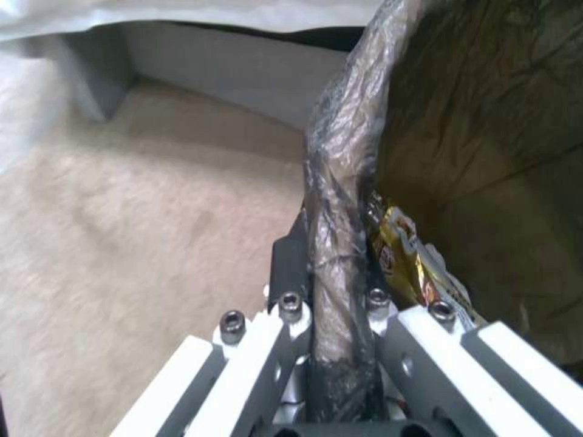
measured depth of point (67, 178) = 60.6 centimeters
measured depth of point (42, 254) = 52.5 centimeters
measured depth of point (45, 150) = 64.0 centimeters
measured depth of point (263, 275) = 52.6 centimeters
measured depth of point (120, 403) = 42.5 centimeters
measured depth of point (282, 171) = 63.2 centimeters
